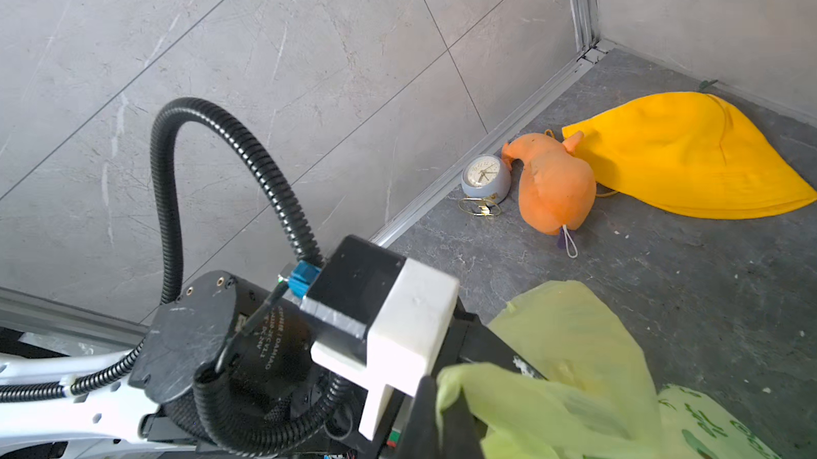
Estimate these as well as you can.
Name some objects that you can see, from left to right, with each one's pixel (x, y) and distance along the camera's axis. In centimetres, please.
gray alarm clock: [486, 176]; 59.0 cm
orange plush toy: [557, 188]; 47.9 cm

